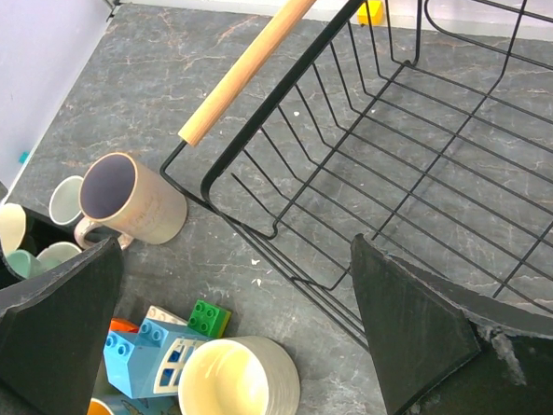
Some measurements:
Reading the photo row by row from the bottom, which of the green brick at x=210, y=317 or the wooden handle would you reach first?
the green brick
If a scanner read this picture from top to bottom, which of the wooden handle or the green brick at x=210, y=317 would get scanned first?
the wooden handle
